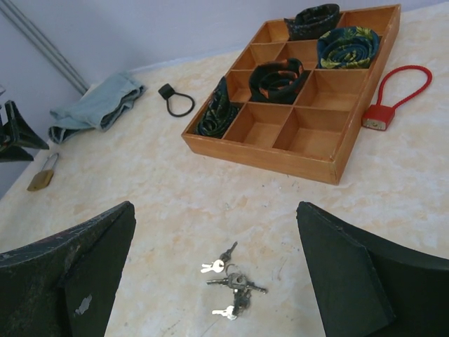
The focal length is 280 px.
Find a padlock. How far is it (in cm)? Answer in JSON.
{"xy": [41, 180], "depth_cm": 66.0}
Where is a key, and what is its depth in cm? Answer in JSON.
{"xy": [217, 267], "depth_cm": 35.1}
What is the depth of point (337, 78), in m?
0.422
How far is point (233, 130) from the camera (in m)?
0.435
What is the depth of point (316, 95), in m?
0.454
